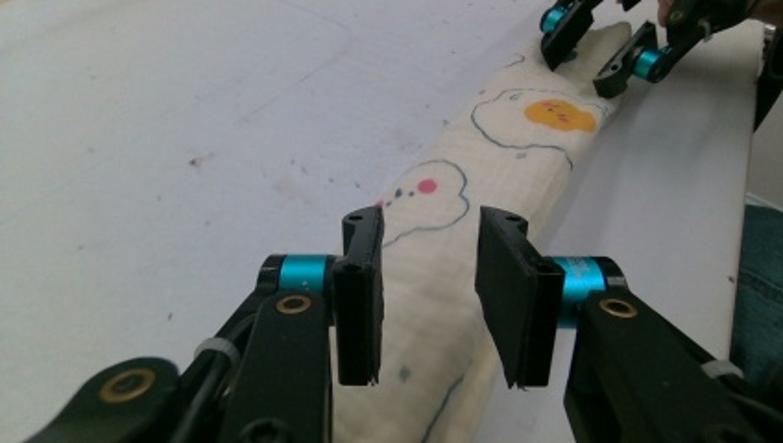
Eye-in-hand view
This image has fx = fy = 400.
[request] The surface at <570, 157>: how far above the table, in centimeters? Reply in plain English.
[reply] It's 1.7 cm up.
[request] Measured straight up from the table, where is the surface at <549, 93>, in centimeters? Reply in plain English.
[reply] Its height is 1.6 cm.
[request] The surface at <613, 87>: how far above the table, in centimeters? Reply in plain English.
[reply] Its height is 2.0 cm.
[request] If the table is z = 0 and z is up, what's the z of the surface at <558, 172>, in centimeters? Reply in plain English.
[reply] Its height is 1.7 cm.
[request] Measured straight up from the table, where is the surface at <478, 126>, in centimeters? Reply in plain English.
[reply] It's 1.5 cm up.
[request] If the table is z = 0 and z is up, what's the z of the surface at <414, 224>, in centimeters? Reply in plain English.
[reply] It's 2.1 cm up.
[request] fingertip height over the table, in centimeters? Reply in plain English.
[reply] I'd estimate 6.5 cm.
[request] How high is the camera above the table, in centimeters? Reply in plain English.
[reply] It's 15.9 cm up.
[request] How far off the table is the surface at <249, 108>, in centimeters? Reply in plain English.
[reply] It's 0.0 cm up.
